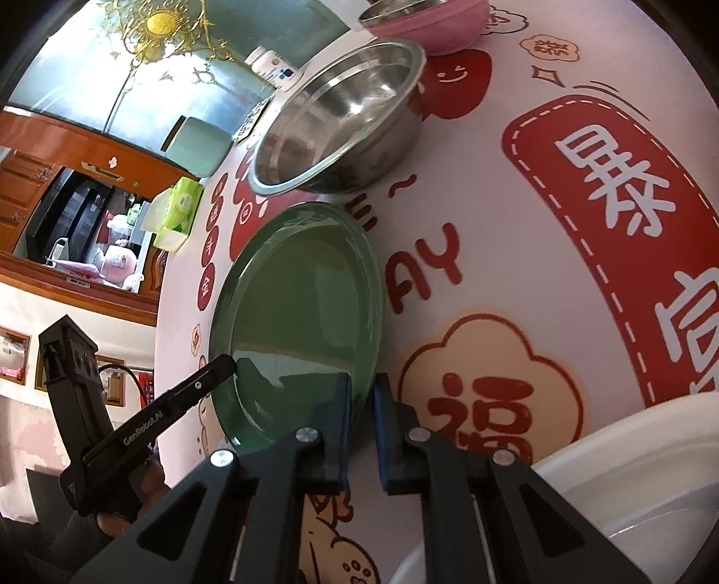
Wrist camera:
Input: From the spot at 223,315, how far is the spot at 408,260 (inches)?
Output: Approx. 6.4 in.
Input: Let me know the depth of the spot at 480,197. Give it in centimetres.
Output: Approx. 12.1 cm.
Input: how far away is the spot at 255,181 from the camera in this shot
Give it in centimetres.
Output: Approx. 16.7 cm.
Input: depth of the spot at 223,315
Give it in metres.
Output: Approx. 0.212 m.
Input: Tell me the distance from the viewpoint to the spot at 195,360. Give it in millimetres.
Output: Approx. 287 mm.
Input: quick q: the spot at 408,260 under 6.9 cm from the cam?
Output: No.
